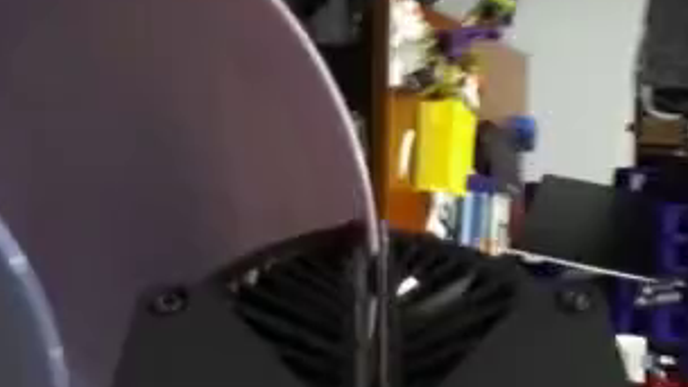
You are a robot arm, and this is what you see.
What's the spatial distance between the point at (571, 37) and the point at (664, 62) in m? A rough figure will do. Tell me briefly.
Looks like 0.5 metres.
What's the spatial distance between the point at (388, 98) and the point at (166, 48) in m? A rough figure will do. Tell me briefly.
Around 1.3 metres.
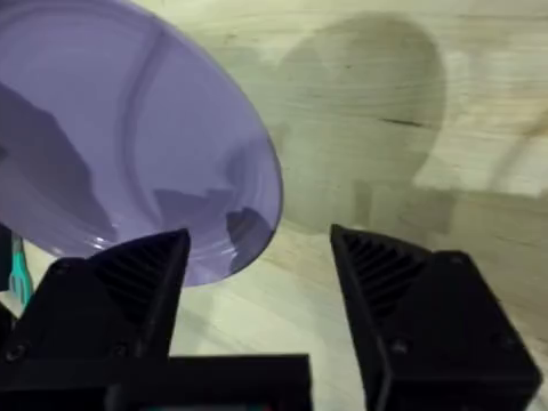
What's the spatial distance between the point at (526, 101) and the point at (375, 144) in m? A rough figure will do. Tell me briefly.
Looks like 0.1 metres.
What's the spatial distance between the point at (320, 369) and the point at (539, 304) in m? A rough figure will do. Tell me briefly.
Around 0.2 metres.
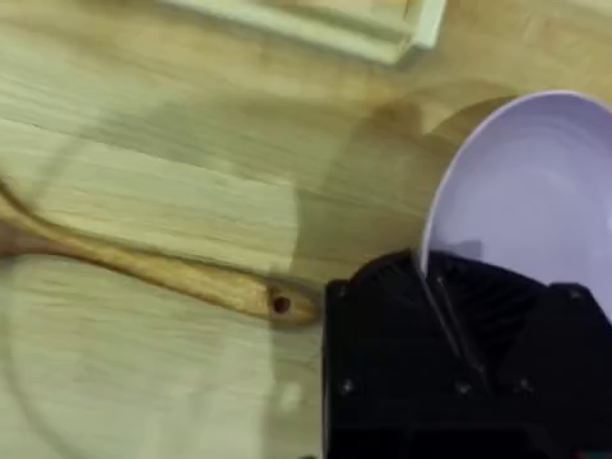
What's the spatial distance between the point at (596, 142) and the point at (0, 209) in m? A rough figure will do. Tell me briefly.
Looks like 0.3 metres.
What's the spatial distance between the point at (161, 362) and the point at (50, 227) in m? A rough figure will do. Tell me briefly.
Around 0.1 metres.
